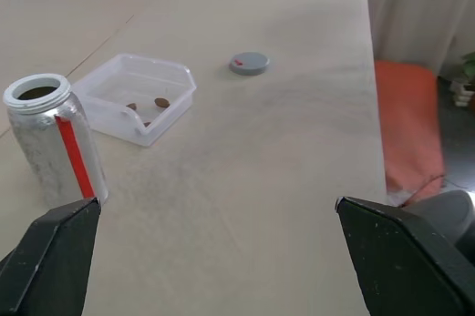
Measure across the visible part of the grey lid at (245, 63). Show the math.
True size ~ 5.4 cm
Edges: (229, 63), (268, 63)
Size in the image = 268 - 229 = 39 px
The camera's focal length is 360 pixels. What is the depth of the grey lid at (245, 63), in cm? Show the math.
Depth = focal length * true size / size in the image = 360 * 5.4 / 39 = 49.8 cm
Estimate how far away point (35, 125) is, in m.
0.259
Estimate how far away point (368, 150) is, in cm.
36.2
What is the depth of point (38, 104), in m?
0.255
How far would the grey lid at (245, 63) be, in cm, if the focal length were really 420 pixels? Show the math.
Depth = focal length * true size / size in the image = 420 * 5.4 / 39 = 58.2 cm
